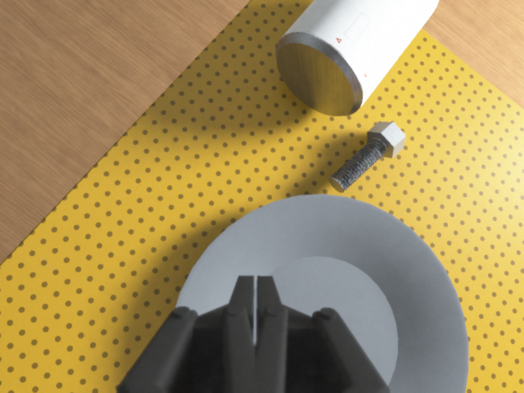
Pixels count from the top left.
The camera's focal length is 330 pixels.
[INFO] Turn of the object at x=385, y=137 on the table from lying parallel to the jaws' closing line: 43 deg
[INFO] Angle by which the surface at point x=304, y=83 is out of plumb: 0 deg
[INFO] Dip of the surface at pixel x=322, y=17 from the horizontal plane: 30 deg
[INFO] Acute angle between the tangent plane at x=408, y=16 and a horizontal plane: 41 deg
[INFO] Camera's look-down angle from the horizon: 79 deg
